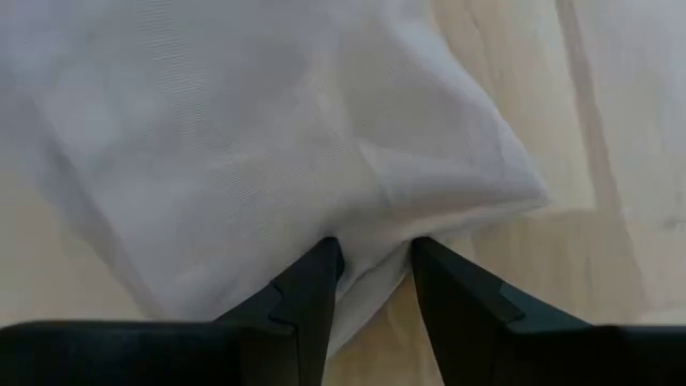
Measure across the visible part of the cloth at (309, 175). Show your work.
True size ≈ 17.1 cm
Opposite edges: (32, 175), (537, 175)
Size in pixels = 537 − 32 = 505 px
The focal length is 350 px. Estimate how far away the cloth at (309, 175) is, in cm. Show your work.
Depth = focal length × true size / size in pixels = 350 × 17.1 / 505 = 11.9 cm
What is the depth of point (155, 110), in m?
0.115
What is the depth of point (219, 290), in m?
0.109
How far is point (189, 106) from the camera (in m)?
0.115
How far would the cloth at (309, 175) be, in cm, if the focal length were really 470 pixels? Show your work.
Depth = focal length × true size / size in pixels = 470 × 17.1 / 505 = 15.9 cm
